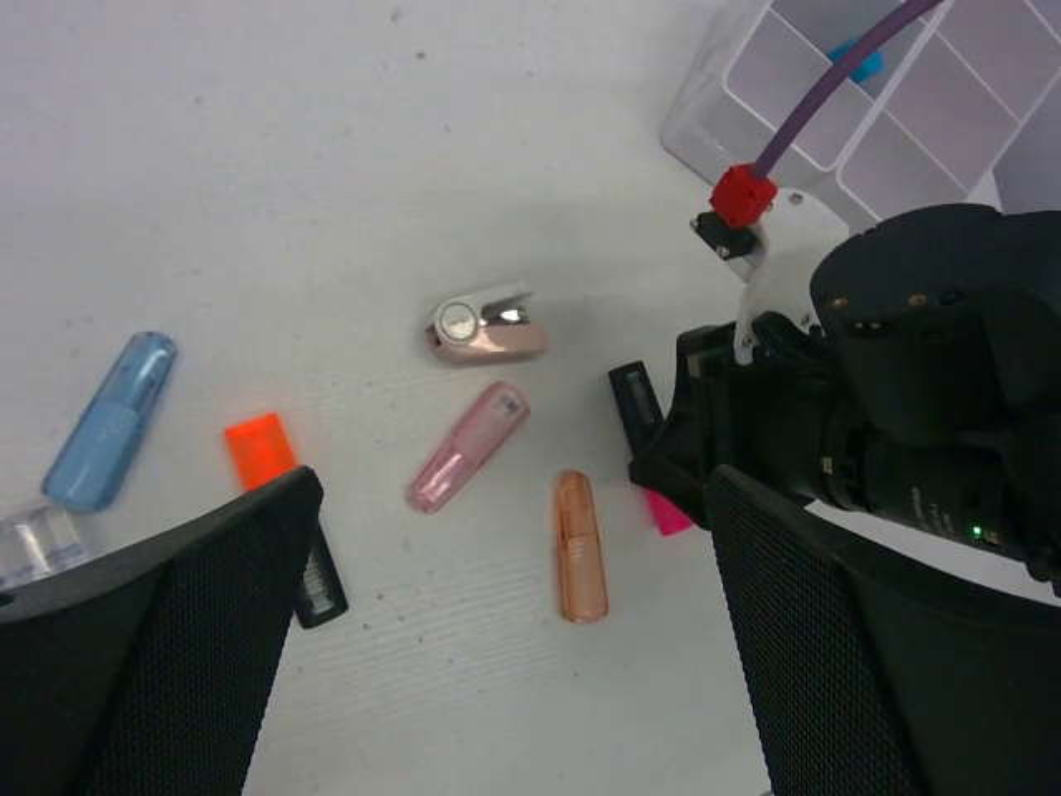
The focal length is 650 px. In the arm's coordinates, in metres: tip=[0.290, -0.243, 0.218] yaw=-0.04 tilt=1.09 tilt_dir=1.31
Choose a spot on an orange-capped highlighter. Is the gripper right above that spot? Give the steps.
Orange-capped highlighter: at (584, 589)
Where the gripper would land: (364, 522)
Offset right in the image ≈ 0.122 m
Offset up in the image ≈ -0.036 m
Image right, in the arm's axes = (cos(yaw), sin(yaw)) = (cos(-0.04), sin(-0.04)) = (0.999, -0.040)
Image up, in the arm's axes = (-sin(yaw), cos(yaw)) = (0.040, 0.999)
Move = offset right × image right + offset up × image up = 0.122 × (0.999, -0.040) + (-0.036) × (0.040, 0.999) = (0.120, -0.041) m
Target = tip + move = (0.290, -0.243) + (0.120, -0.041) = (0.410, -0.284) m
Distance to move = √(0.120² + (-0.041)²) = 0.127 m
Lined up (within 0.02 m)? 0.127 ≥ 0.02, so no
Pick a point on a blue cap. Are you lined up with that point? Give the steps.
Blue cap: at (83, 481)
Where the gripper would land: (364, 522)
Offset right in the image ≈ -0.124 m
Offset up in the image ≈ 0.015 m
Image right, in the arm's axes = (cos(yaw), sin(yaw)) = (cos(-0.04), sin(-0.04)) = (0.999, -0.040)
Image up, in the arm's axes = (-sin(yaw), cos(yaw)) = (0.040, 0.999)
Move = offset right × image right + offset up × image up = -0.124 × (0.999, -0.040) + 0.015 × (0.040, 0.999) = (-0.123, 0.020) m
Target = tip + move = (0.290, -0.243) + (-0.123, 0.020) = (0.167, -0.223) m
Distance to move = √((-0.123)² + 0.020²) = 0.125 m
Lined up (within 0.02 m)? 0.125 ≥ 0.02, so no
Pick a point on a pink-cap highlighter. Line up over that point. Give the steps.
Pink-cap highlighter: at (499, 410)
Where the gripper would land: (364, 522)
Offset right in the image ≈ 0.068 m
Offset up in the image ≈ 0.062 m
Image right, in the arm's axes = (cos(yaw), sin(yaw)) = (cos(-0.04), sin(-0.04)) = (0.999, -0.040)
Image up, in the arm's axes = (-sin(yaw), cos(yaw)) = (0.040, 0.999)
Move = offset right × image right + offset up × image up = 0.068 × (0.999, -0.040) + 0.062 × (0.040, 0.999) = (0.070, 0.059) m
Target = tip + move = (0.290, -0.243) + (0.070, 0.059) = (0.360, -0.184) m
Distance to move = √(0.070² + 0.059²) = 0.092 m
Already lined up (within 0.02 m)? 0.092 ≥ 0.02, so no
